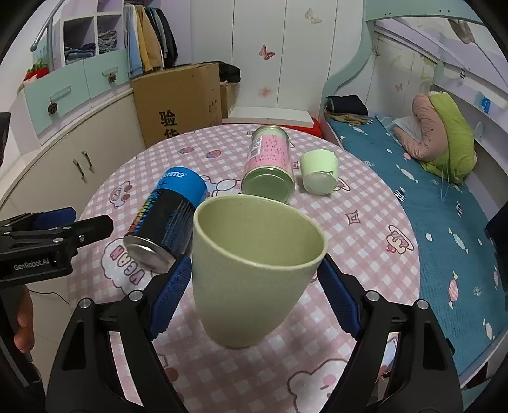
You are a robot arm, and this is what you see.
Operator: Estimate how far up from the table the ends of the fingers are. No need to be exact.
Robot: 3 inches
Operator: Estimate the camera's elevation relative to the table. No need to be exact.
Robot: 8 inches
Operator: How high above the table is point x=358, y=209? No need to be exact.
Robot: 0 inches
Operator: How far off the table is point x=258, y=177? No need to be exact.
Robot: 2 inches
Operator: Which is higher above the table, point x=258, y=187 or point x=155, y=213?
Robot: Point x=155, y=213
